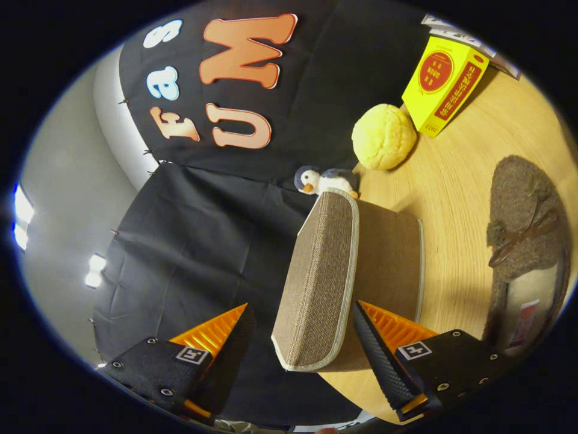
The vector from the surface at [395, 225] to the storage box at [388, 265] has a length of 6.9 cm.
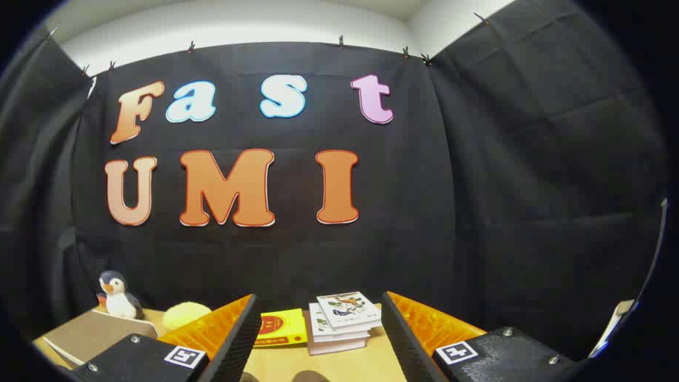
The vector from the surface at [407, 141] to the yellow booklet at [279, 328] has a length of 94.6 cm.
